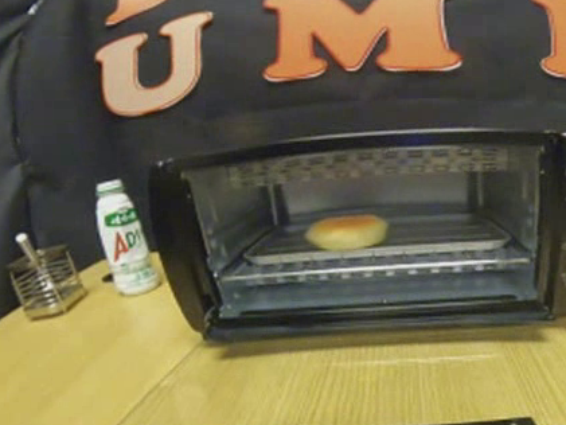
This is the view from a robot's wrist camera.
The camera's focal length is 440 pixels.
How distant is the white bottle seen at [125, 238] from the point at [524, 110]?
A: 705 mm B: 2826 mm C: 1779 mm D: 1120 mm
A
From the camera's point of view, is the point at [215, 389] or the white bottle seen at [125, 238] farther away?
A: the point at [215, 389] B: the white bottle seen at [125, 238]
B
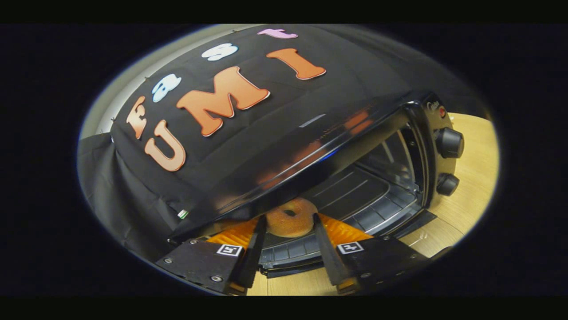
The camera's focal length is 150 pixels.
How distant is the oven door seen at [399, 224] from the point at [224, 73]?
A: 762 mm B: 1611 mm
A
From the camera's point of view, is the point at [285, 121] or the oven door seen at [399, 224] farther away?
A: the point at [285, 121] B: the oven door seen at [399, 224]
A
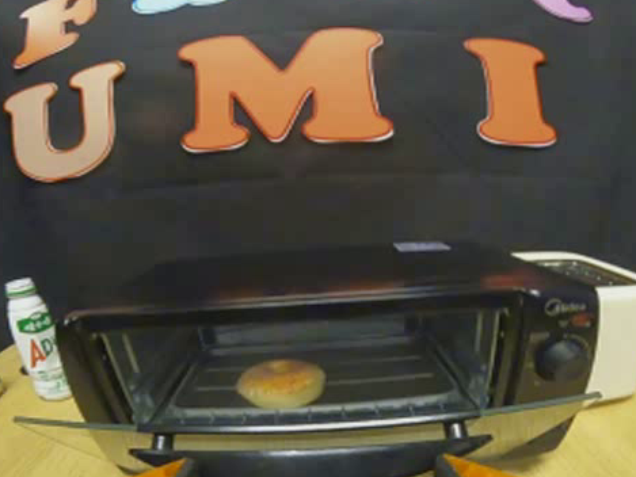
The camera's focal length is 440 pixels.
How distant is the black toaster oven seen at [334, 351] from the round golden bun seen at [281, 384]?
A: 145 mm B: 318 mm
A
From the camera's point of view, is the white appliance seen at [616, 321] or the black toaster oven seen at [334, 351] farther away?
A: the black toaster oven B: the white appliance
A
